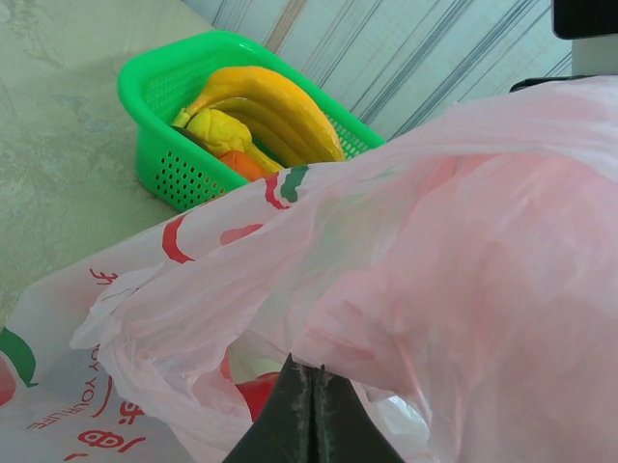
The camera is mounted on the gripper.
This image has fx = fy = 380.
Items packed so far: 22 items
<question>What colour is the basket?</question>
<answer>Bright green</answer>
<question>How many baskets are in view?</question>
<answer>There is one basket in view.</answer>
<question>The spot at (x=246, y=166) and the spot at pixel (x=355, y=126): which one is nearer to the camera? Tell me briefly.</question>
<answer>The spot at (x=246, y=166), I think.</answer>
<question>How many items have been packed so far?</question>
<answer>22 items have been packed so far.</answer>
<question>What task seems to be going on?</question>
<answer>Handling a plastic shopping bag</answer>
